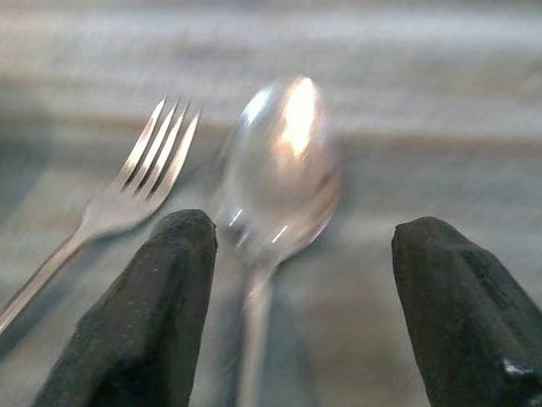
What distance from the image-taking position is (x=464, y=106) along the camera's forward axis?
171mm

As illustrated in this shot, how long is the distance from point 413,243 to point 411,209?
0.04 m

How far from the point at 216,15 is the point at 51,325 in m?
0.20

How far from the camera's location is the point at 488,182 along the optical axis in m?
0.14

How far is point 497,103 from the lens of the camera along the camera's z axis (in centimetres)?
17.1

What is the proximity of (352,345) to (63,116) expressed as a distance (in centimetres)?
15.0

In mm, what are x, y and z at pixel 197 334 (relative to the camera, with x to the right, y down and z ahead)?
(-16, 28, 90)

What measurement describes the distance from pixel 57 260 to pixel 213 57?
12.9 centimetres

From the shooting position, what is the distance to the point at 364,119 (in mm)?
167

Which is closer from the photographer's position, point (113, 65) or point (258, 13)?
point (113, 65)

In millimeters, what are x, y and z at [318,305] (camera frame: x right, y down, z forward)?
(13, 27, 112)

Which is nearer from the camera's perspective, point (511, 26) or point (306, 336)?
point (306, 336)

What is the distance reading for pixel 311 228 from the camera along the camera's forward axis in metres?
0.13

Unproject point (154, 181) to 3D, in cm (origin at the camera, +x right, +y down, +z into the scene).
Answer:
(-4.1, -0.8, 14.6)

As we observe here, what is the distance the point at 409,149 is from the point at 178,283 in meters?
0.11

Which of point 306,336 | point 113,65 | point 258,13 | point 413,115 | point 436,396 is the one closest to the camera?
point 436,396

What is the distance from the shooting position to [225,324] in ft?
0.36

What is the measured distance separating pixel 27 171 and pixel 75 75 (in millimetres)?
69

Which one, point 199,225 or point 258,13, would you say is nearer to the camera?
point 199,225

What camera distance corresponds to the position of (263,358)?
103 mm

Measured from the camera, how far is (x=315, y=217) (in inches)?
5.16

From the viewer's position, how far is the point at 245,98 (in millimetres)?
180

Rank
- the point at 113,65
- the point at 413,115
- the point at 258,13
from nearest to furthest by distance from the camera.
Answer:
the point at 413,115, the point at 113,65, the point at 258,13
